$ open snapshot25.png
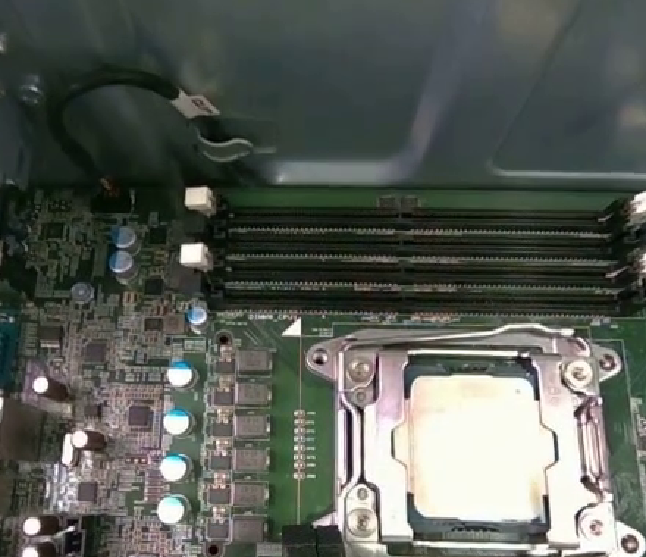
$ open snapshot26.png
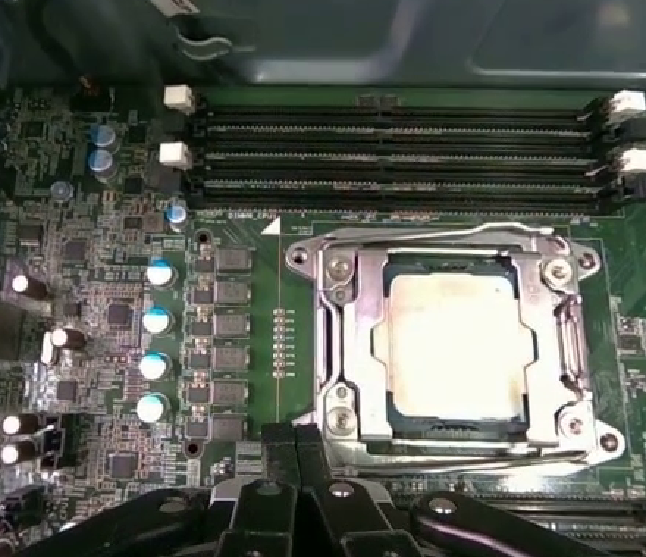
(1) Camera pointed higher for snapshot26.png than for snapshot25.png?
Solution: no
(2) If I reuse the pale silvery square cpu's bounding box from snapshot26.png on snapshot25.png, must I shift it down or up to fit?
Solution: down
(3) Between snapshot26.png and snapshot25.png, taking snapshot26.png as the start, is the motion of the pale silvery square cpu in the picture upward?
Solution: no
